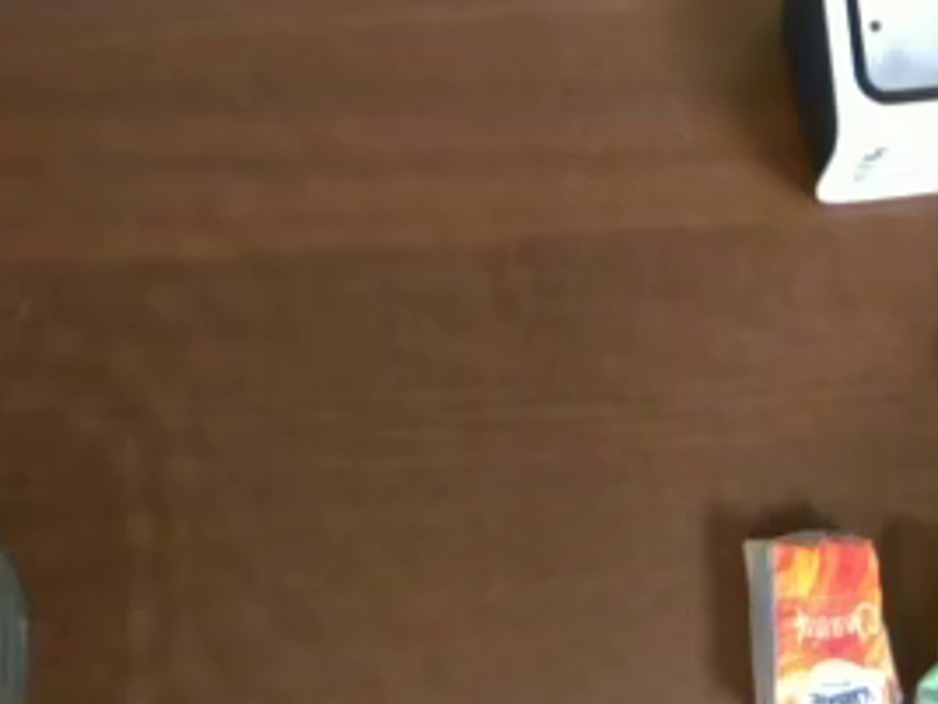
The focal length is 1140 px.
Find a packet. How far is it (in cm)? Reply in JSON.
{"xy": [824, 667], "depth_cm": 46.0}
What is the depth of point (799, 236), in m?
0.555
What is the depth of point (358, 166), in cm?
55.6
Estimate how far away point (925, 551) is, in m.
0.505
